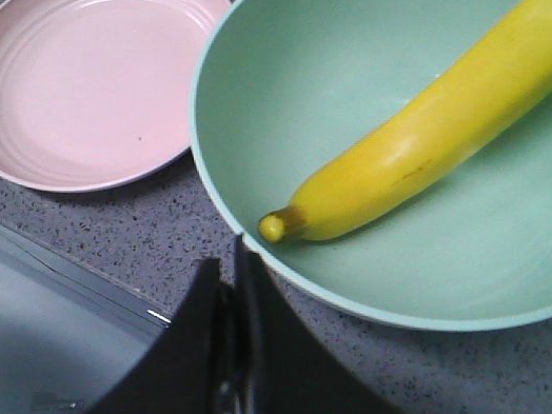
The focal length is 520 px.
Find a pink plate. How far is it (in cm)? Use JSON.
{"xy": [72, 84], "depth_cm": 37.1}
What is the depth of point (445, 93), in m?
0.250
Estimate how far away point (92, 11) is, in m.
0.402
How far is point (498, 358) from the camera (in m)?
0.253
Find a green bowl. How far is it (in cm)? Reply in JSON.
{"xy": [320, 53], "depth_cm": 30.6}
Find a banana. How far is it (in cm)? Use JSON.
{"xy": [510, 71], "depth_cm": 23.3}
